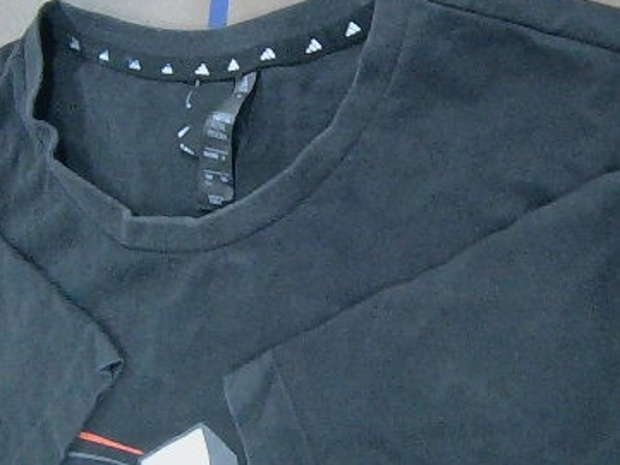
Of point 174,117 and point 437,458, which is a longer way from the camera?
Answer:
Point 174,117.
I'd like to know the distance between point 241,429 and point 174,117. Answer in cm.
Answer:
14.4 centimetres.
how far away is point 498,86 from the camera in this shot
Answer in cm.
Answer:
29.2 centimetres.
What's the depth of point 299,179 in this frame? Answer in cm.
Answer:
32.4 centimetres.
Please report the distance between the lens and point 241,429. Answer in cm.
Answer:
31.7 centimetres.
